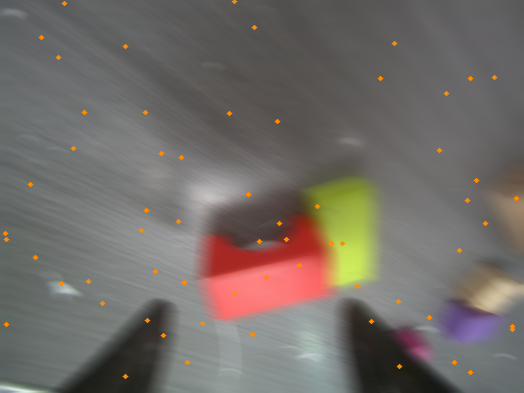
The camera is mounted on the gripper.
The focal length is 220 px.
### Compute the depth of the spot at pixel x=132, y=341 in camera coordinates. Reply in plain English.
It's 7.0 cm away.

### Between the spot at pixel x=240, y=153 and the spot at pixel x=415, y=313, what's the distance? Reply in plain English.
About 19.4 cm apart.

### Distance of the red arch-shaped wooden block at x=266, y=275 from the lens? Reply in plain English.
About 10.2 cm from the camera.

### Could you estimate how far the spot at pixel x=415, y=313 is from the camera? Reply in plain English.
19.0 cm, roughly.

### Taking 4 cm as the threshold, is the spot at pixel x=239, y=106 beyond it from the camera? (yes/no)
Yes.

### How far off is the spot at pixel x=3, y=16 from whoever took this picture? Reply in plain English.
It's 6.9 cm away.

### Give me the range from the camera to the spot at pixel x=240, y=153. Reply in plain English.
The spot at pixel x=240, y=153 sits about 10.4 cm away.

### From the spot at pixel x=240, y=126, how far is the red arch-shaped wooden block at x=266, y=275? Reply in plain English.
Close to 6.5 cm.

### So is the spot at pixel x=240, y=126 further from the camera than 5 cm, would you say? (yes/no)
Yes.

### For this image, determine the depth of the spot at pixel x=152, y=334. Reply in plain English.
8.1 cm from the camera.

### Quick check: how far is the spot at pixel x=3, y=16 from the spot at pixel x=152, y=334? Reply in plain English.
Approximately 11.6 cm.

